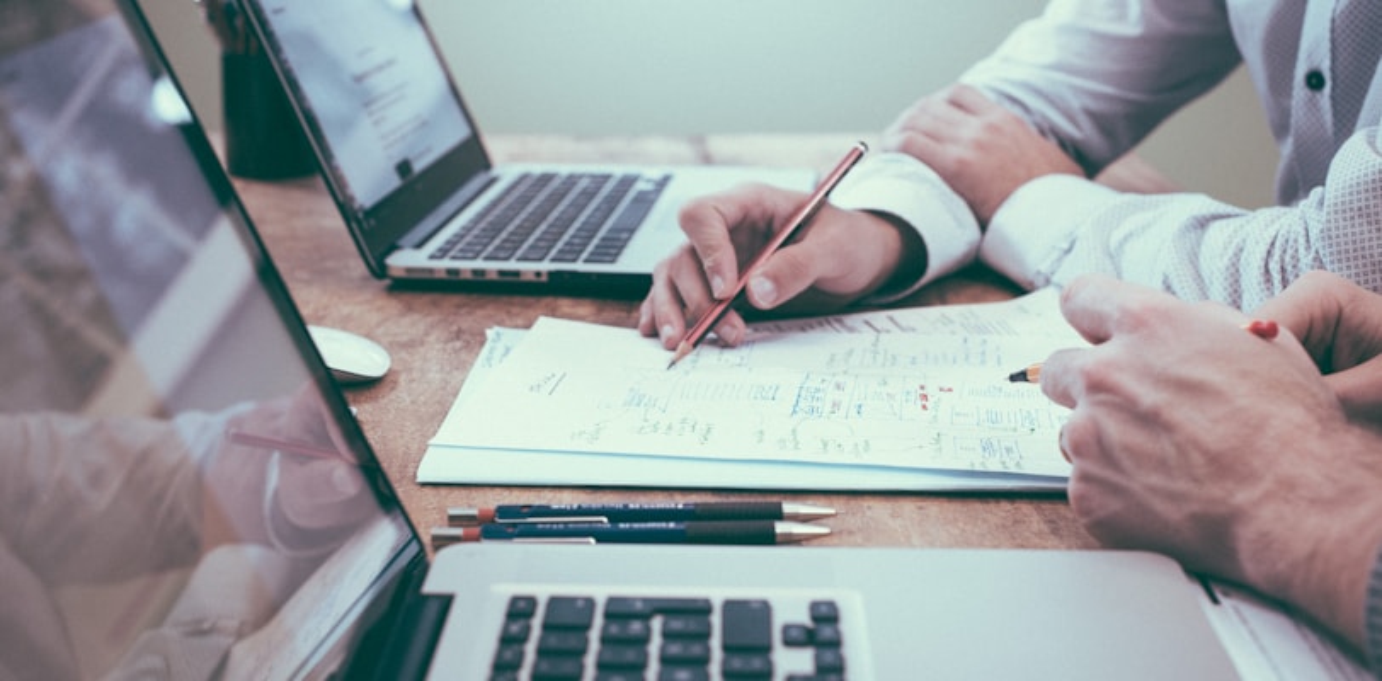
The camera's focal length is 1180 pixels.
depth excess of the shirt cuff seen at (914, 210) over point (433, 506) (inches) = 8.2
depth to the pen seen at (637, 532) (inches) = 16.6
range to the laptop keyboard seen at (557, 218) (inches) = 29.0
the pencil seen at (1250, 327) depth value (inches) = 16.7
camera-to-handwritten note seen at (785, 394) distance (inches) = 20.4
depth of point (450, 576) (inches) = 15.3
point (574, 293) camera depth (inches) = 25.9
